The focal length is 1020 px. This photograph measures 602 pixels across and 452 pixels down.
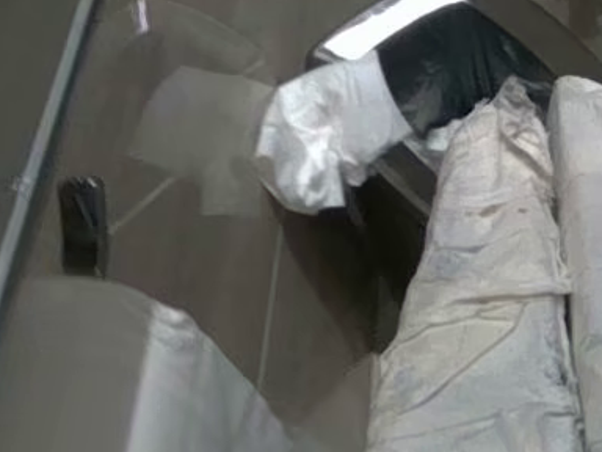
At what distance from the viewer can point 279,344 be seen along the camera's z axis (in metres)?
0.71

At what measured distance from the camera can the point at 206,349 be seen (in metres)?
0.32

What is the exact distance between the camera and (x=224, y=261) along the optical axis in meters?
0.62

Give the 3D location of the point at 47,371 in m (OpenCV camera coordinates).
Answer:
(-0.067, 0.039, 0.288)

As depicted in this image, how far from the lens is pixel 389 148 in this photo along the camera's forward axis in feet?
2.34

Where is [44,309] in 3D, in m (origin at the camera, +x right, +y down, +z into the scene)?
(-0.070, 0.023, 0.297)

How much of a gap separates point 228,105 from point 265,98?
8.0 cm

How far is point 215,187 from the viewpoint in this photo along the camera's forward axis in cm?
60.8

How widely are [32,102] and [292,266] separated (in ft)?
1.77

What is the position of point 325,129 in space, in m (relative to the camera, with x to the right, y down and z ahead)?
(0.020, -0.069, 0.729)

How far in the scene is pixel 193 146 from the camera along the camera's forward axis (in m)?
0.58

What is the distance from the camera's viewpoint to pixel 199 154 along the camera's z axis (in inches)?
23.15

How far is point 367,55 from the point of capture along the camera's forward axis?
72.7 cm

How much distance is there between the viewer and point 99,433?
0.28 metres
